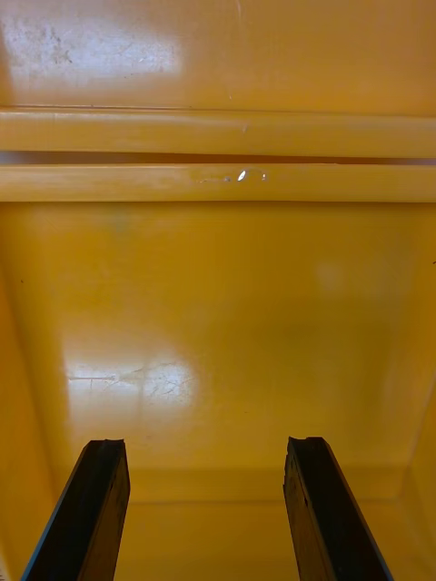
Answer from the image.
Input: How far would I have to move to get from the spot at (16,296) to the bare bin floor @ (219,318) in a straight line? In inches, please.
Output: 5.2 inches
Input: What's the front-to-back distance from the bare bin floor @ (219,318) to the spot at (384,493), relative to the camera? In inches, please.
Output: 2.6 inches
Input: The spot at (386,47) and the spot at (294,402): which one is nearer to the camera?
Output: The spot at (386,47)
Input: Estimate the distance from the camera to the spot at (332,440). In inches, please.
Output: 11.0 inches
